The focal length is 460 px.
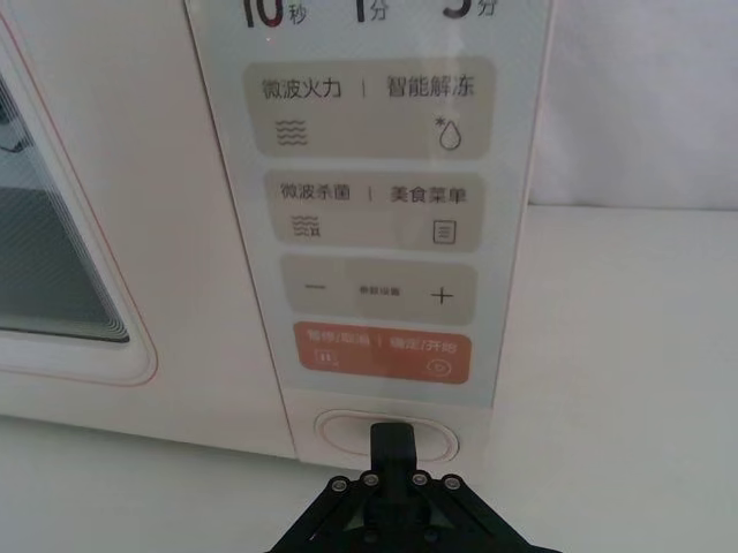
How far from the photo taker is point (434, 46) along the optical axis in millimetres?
95

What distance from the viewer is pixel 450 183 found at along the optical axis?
0.369 ft

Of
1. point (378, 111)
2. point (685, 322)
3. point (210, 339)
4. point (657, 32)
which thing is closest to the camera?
point (378, 111)

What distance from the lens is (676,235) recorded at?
1.179 feet

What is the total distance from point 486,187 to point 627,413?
0.604ft

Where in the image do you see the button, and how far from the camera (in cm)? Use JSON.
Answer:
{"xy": [347, 433], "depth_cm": 18.0}

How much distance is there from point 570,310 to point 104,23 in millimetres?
284

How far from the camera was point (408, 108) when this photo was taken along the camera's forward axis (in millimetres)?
104

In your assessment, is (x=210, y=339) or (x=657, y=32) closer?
(x=210, y=339)

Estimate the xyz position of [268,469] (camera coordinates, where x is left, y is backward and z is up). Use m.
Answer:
(0.048, -0.217, -0.091)

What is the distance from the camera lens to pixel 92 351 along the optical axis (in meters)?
0.187

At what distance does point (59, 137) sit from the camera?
0.128m

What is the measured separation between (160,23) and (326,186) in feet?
0.173

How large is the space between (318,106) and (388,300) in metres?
0.059

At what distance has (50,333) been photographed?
0.189m

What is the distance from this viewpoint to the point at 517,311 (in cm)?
29.9

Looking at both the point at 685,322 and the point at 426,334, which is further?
the point at 685,322

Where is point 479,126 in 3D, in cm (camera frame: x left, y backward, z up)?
(-2.5, -10.3, 3.5)
